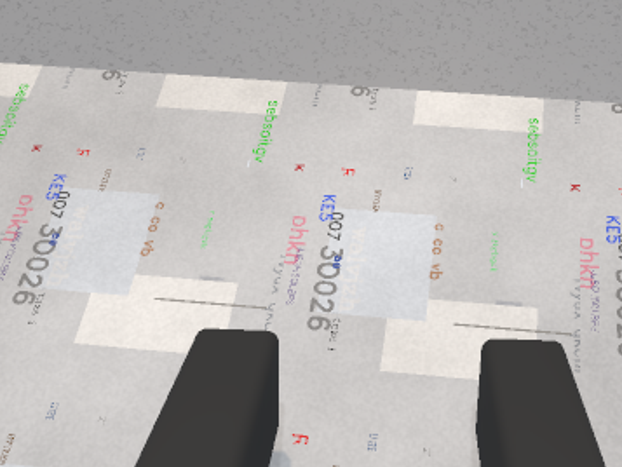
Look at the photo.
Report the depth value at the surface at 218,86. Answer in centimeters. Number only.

20.9

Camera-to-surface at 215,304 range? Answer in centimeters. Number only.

17.9

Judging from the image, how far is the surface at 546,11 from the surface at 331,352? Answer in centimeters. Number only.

9.9

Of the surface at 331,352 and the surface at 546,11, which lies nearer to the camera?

surface at 331,352

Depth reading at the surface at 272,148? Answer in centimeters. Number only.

19.8

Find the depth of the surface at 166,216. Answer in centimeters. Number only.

19.1

